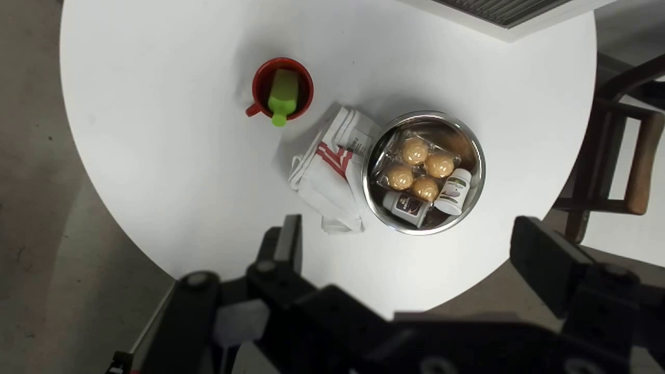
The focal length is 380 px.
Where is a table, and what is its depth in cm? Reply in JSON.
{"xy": [171, 155], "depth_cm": 63.2}
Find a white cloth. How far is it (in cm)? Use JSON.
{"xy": [327, 193], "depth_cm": 65.2}
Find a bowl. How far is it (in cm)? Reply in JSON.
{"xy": [461, 137], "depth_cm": 60.5}
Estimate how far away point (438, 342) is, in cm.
8.3
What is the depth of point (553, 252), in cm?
13.3
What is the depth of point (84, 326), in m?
1.394
